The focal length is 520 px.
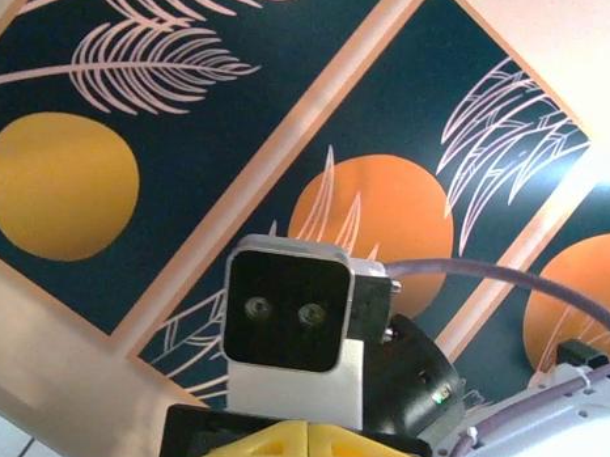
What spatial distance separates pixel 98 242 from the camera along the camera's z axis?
630mm

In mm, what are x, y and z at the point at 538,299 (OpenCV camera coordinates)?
(334, 101, 737)

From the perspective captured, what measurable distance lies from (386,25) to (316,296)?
0.58m

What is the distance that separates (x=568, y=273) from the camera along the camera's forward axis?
74.1cm

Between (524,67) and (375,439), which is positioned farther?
(524,67)

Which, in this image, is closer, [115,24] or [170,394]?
[115,24]

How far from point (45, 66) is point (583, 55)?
68.9 centimetres

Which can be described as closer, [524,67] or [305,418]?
[305,418]

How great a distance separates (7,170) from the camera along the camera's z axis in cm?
60.6

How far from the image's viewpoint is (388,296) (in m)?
0.18

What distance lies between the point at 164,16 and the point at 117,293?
33.9 centimetres

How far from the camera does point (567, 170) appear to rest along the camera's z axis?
72.7cm

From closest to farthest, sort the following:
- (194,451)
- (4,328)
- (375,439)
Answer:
1. (194,451)
2. (375,439)
3. (4,328)

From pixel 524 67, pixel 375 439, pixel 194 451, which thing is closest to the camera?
pixel 194 451

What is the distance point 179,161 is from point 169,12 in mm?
175

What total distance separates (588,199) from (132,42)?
64.0cm

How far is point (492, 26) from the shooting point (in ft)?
2.27

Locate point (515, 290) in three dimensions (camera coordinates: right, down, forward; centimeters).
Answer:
(29.7, 8.7, 73.0)

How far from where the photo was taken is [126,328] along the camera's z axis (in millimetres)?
642

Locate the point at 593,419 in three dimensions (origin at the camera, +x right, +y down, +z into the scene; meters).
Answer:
(0.185, 0.122, 0.324)

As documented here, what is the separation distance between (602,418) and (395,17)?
52.4 cm

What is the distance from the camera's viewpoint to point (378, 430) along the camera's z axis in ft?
0.80

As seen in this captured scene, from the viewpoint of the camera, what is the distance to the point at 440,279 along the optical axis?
70.9cm
